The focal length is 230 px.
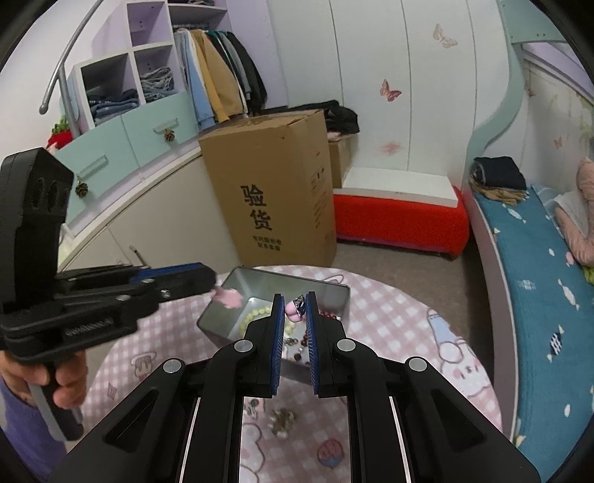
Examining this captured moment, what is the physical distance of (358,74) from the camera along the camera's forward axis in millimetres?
987

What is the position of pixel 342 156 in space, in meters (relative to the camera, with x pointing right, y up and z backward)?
(0.265, 0.482, -1.140)

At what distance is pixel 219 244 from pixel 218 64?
0.916 m

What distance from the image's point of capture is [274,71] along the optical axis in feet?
3.543

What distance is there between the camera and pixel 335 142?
3.413ft

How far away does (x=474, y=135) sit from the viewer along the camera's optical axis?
0.891 metres

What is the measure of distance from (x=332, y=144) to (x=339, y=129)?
0.359 feet

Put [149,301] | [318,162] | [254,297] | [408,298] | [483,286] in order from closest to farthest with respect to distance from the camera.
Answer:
1. [149,301]
2. [408,298]
3. [254,297]
4. [318,162]
5. [483,286]

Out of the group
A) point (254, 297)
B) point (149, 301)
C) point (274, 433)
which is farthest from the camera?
point (254, 297)

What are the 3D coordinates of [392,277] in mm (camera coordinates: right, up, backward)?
(547, -165, -1166)

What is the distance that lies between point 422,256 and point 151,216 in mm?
1404

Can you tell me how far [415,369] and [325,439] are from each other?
185 mm

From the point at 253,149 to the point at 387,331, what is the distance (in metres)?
0.721

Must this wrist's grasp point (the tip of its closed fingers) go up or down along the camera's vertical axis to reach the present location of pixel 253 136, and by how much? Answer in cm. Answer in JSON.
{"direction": "up", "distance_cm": 41.5}

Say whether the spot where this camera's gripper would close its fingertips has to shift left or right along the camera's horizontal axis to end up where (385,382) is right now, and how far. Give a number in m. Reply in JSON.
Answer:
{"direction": "right", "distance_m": 0.028}

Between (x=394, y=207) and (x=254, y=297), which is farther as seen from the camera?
(x=394, y=207)

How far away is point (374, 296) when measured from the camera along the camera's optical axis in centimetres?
29.1

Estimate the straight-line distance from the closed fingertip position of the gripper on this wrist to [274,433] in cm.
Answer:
16.5

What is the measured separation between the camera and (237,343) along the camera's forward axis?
0.261ft

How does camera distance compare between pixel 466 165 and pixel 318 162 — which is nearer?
pixel 318 162

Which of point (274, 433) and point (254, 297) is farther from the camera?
point (254, 297)

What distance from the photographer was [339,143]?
1.064 m

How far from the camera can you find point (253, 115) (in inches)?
46.40

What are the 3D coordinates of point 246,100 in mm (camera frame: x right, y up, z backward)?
(-256, 814, -1073)

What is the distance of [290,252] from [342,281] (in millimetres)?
744

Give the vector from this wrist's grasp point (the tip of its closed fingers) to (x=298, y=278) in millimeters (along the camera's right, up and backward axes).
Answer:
(5, 2, -122)

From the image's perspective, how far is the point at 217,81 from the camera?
83.2 cm
